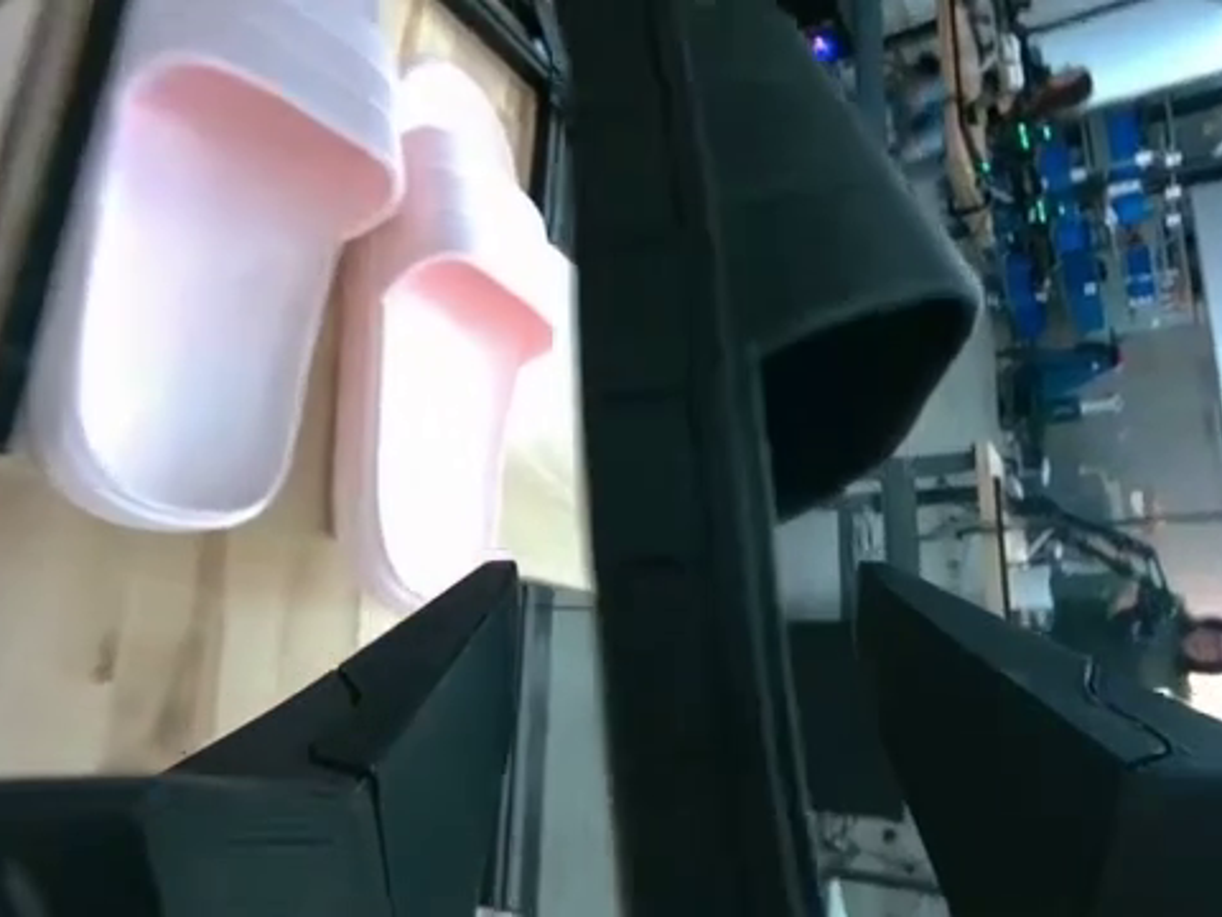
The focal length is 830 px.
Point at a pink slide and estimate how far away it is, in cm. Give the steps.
Location: (240, 179)
Endpoints: (74, 215), (329, 287)
Size in pixels = √((329 − 74)² + (287 − 215)²) = 265 px
True size ≈ 8.7 cm
Depth = focal length × true size ÷ size in pixels = 830 × 8.7 ÷ 265 = 27.2 cm
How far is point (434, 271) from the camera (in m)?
0.33
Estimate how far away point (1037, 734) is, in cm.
6.6
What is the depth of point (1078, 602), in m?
2.86
